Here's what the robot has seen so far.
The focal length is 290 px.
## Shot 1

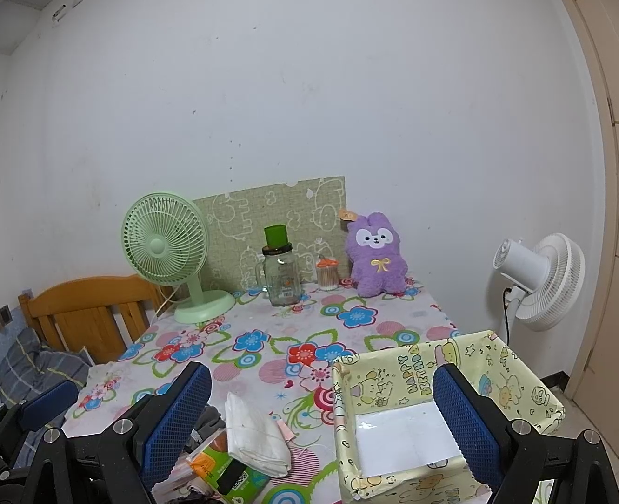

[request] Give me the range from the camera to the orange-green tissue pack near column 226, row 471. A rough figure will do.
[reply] 8 inches
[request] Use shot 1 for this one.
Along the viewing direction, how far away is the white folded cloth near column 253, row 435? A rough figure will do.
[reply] 9 inches
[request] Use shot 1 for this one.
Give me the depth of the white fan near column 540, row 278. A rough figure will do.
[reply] 23 inches
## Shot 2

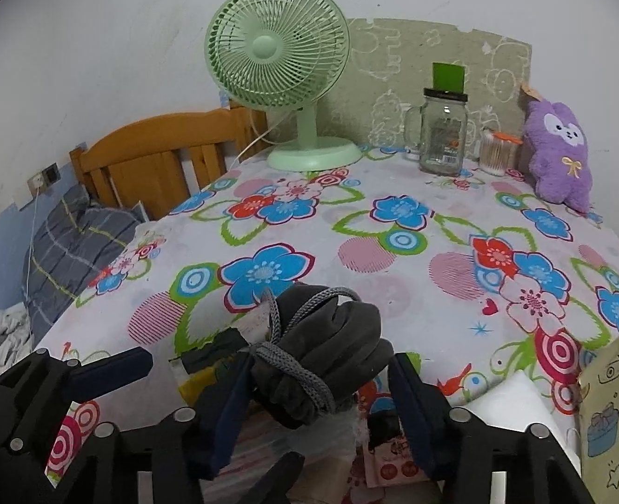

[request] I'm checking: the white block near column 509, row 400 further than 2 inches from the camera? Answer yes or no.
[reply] yes
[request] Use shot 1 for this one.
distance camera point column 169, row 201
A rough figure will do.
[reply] 22 inches
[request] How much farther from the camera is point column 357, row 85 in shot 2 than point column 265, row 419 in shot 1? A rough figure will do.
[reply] 9 inches
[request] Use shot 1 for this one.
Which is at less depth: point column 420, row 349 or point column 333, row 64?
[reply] point column 420, row 349
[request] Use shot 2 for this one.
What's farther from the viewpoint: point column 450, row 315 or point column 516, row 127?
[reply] point column 516, row 127
